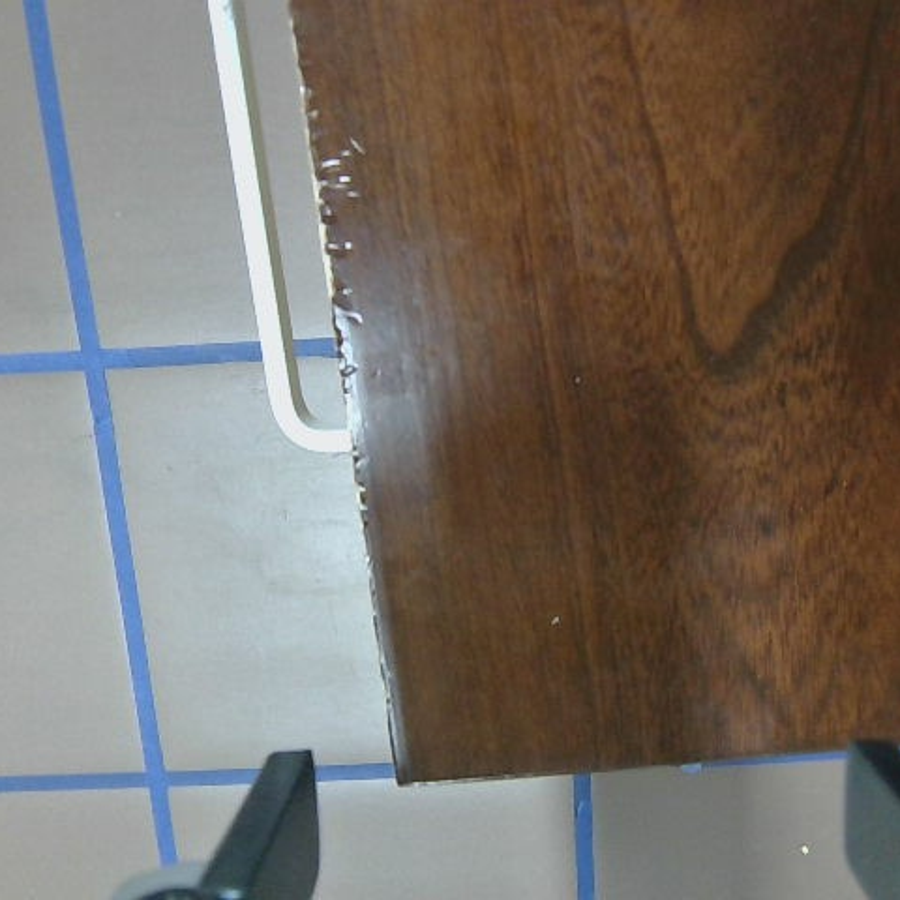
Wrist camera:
Q: which way to nudge the arm for the white handle, left or right
a) right
b) left
A: b
Q: How far does the TCP still need to travel forward to reach the level of the white handle?
a) 123 millimeters
b) 275 millimeters
c) 184 millimeters
A: a
